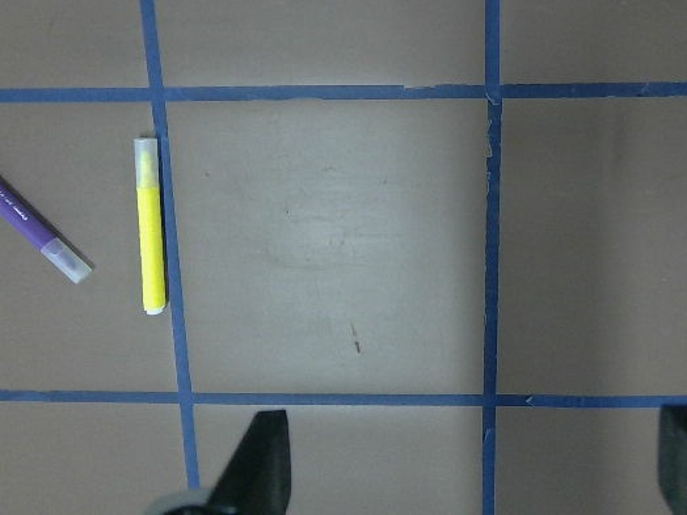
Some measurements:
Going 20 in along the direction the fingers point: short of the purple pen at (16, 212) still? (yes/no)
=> no
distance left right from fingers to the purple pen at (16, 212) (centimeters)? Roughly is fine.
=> left by 32 cm
